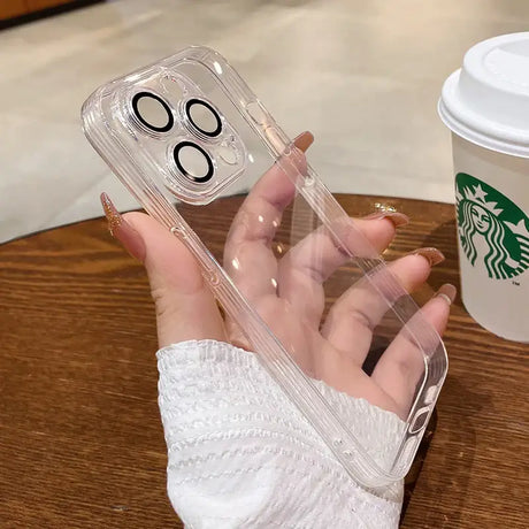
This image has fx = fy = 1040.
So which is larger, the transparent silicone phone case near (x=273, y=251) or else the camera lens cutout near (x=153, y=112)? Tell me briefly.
The transparent silicone phone case wins.
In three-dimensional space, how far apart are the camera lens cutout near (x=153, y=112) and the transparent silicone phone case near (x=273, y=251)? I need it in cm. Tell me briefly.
Close to 6.0 cm.
